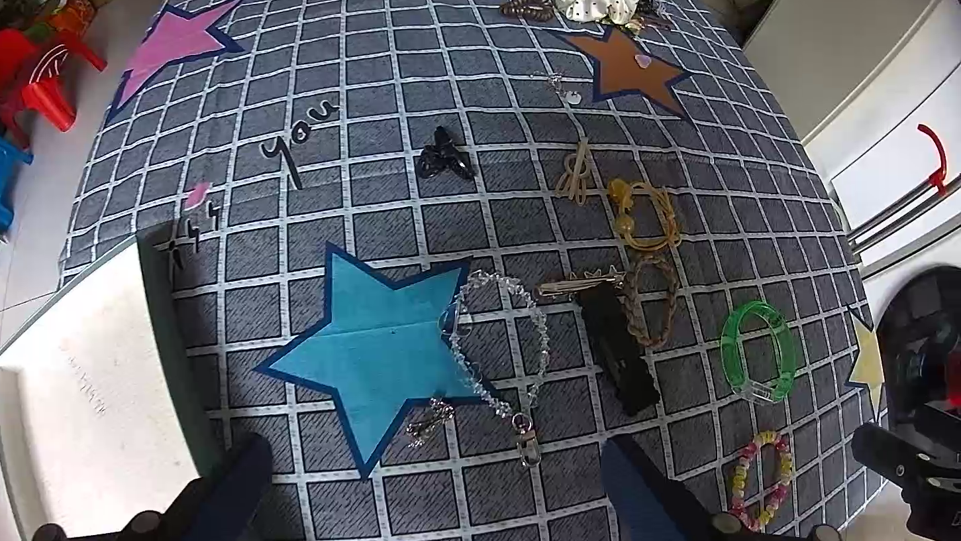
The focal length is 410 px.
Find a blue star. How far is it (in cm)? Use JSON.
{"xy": [377, 349], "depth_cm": 22.2}
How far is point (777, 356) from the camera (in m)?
0.227
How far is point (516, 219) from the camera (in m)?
0.245
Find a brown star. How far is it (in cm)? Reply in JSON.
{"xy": [616, 54], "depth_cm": 29.8}
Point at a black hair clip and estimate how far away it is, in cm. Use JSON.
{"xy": [436, 155], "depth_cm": 24.3}
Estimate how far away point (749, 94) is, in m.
0.306
